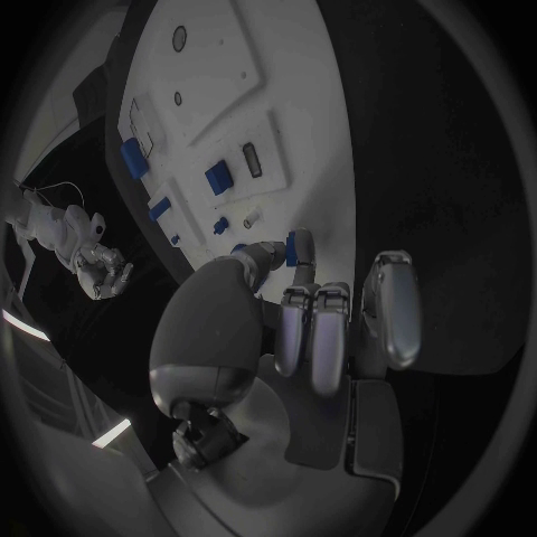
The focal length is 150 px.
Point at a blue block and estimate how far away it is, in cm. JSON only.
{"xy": [218, 176], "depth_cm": 12.7}
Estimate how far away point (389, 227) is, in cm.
10.3
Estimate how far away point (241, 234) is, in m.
0.203
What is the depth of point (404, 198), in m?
0.084
